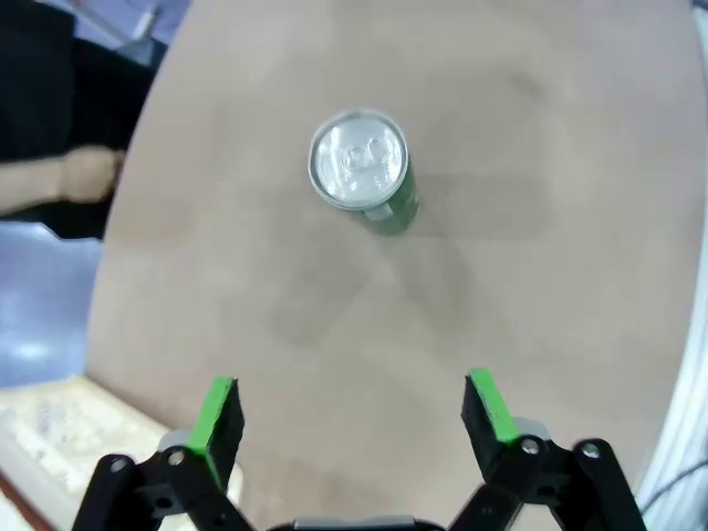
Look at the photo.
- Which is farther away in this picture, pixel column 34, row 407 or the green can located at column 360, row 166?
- pixel column 34, row 407
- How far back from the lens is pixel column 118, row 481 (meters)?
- 0.077 m
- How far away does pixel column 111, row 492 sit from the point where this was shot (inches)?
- 2.9 in
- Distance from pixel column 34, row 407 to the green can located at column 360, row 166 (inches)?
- 14.8 in
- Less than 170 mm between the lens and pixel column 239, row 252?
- no
